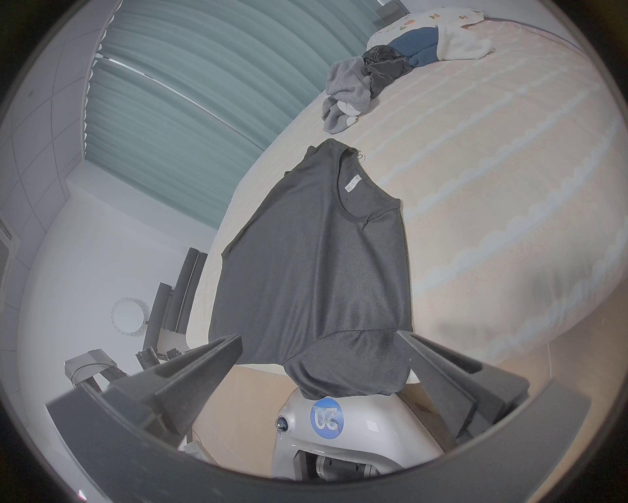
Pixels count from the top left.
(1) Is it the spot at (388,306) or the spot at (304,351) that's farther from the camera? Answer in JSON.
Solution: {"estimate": "spot at (304,351)"}
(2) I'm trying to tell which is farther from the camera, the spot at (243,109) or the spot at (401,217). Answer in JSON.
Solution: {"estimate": "spot at (243,109)"}
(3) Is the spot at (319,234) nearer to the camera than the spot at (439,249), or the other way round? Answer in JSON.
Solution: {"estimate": "spot at (439,249)"}
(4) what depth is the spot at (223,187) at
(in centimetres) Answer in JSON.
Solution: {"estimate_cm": 202.0}
